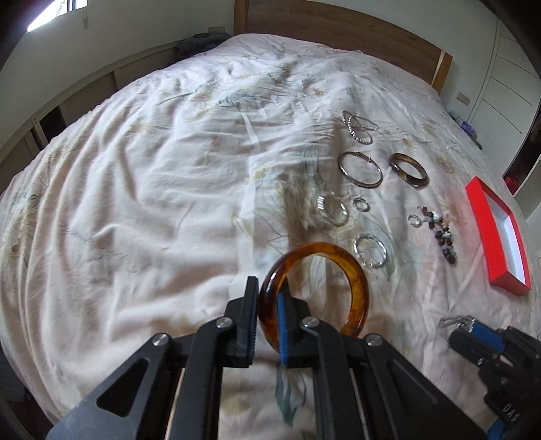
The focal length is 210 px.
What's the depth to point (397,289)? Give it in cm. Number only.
17.2

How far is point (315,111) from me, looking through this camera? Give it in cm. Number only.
31.5

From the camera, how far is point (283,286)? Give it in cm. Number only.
10.6

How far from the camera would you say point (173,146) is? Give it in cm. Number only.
24.2

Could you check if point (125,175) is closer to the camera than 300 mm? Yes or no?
yes

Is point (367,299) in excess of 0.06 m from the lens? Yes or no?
yes

